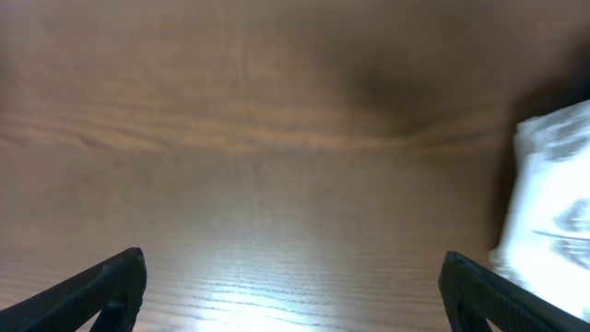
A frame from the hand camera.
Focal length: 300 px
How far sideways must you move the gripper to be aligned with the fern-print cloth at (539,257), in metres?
0.191 metres to the right
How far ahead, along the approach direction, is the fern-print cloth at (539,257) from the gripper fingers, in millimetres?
roughly 109 millimetres
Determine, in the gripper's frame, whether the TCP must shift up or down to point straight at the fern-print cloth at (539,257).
down
